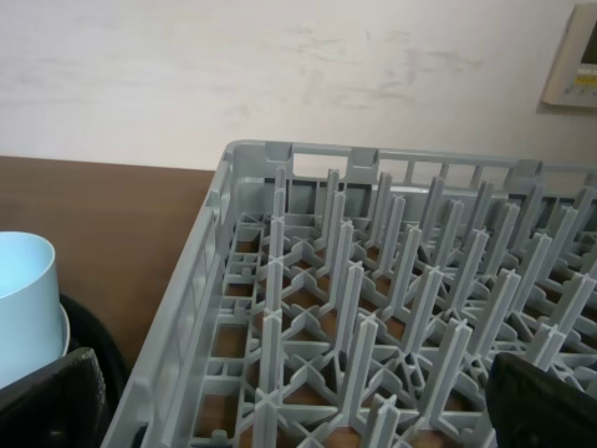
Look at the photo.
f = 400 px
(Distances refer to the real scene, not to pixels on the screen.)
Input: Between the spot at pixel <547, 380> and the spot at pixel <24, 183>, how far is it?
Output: About 638 mm.
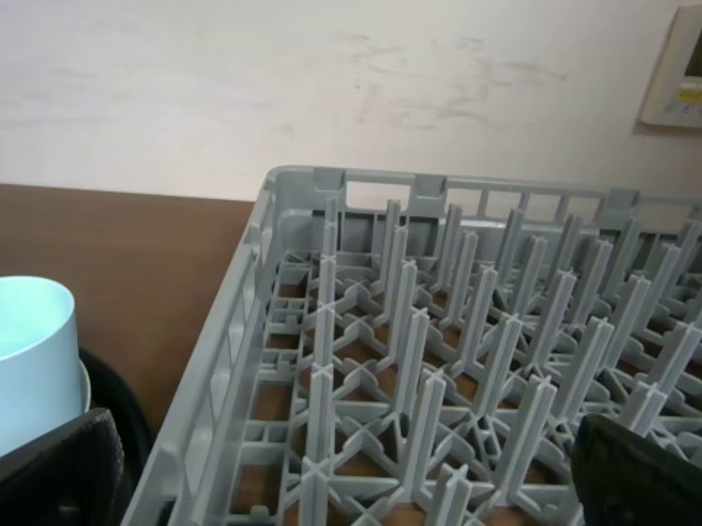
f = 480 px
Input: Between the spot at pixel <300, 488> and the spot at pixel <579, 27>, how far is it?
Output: About 541 mm.
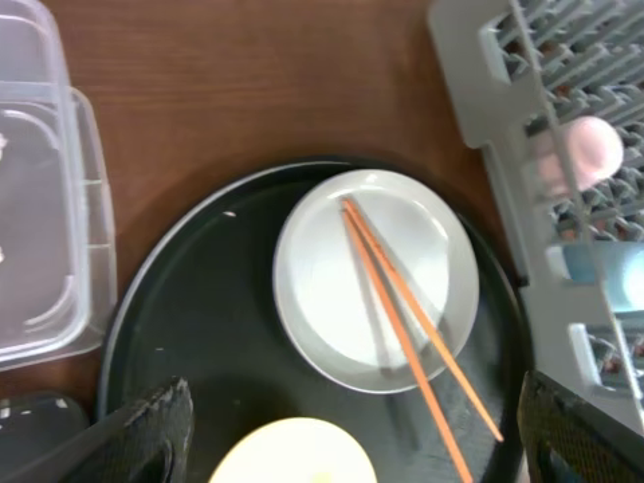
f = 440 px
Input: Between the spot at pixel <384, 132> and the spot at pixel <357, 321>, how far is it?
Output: About 184 mm.
